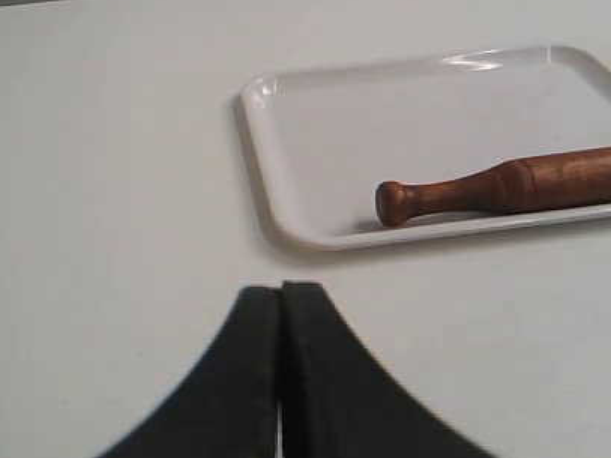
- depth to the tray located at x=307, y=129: 47.0 centimetres
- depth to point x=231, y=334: 9.8 centimetres
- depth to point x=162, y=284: 39.1 centimetres
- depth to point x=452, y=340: 35.0 centimetres
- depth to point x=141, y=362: 35.9 centimetres
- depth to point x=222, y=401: 8.1 centimetres
